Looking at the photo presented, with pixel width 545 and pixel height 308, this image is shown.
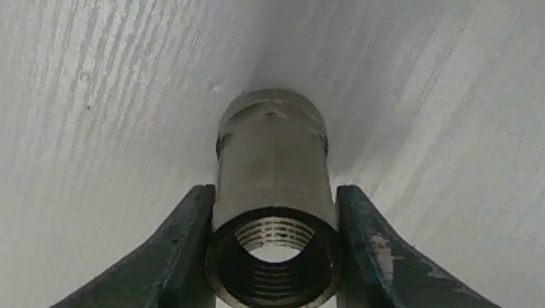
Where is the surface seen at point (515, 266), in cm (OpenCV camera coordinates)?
(6.3, 2.9, 17.0)

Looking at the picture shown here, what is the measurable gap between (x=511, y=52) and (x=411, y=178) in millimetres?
38

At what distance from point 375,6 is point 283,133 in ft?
0.11

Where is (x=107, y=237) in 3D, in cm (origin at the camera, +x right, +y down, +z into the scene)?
(-4.3, 2.2, 17.2)

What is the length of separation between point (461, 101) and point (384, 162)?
2.3 centimetres

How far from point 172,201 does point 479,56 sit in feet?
0.27

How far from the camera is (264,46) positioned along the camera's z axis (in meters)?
0.15

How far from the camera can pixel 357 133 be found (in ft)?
0.51

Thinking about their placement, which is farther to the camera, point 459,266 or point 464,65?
point 459,266

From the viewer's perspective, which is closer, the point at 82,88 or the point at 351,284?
the point at 351,284

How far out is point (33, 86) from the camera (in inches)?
6.03

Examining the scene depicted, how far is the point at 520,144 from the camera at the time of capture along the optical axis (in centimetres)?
15.4

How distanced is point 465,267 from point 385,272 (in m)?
0.09

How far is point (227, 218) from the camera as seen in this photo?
119 millimetres

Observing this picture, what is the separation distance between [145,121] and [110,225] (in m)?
0.03

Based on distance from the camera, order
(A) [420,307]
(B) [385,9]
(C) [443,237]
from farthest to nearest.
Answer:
(C) [443,237] → (B) [385,9] → (A) [420,307]

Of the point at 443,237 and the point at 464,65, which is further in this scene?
the point at 443,237

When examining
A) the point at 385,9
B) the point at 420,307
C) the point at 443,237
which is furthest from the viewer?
the point at 443,237

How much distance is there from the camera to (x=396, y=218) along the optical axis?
0.17m

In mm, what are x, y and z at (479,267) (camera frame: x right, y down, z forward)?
(54, 30, 171)

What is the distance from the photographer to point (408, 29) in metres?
0.14

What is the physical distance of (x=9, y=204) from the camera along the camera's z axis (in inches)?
6.63

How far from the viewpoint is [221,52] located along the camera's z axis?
14.7 cm
